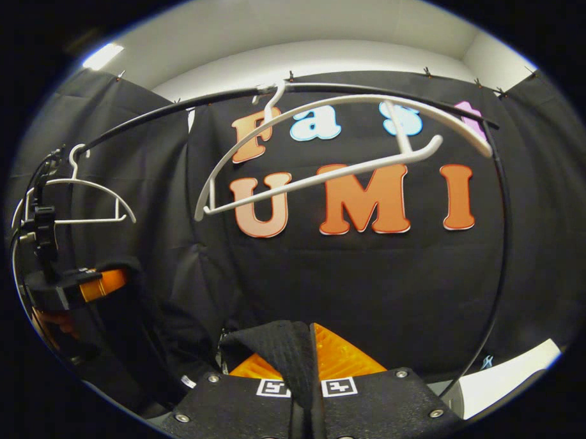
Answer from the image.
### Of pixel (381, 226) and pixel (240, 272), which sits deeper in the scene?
pixel (240, 272)

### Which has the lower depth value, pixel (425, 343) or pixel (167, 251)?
pixel (425, 343)

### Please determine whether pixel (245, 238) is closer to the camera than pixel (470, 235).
no

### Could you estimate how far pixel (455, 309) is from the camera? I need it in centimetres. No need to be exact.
60 cm

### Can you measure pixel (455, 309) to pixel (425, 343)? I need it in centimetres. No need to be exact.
23 cm

